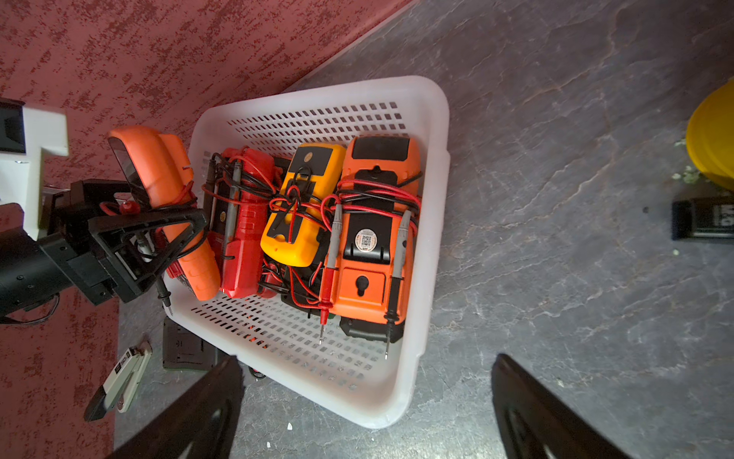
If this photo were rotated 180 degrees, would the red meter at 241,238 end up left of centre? No.
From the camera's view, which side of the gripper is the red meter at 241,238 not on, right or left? Right.
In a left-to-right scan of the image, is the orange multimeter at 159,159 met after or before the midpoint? Before.
